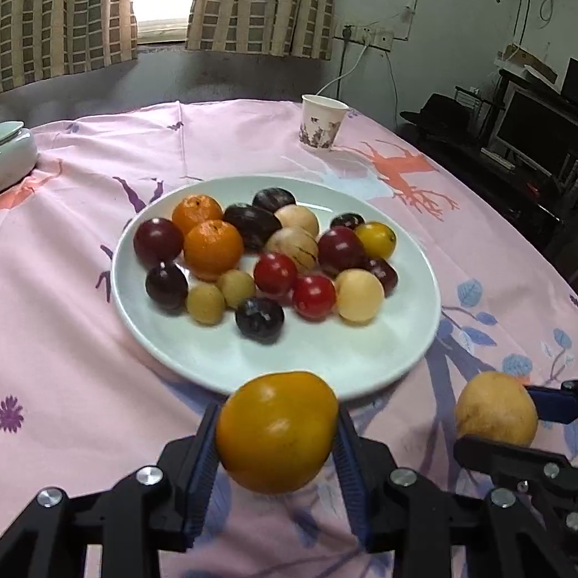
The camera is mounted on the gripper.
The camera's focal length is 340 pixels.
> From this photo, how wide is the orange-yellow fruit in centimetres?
3.7
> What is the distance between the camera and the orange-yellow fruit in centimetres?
9.4
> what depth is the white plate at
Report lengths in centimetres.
22.7
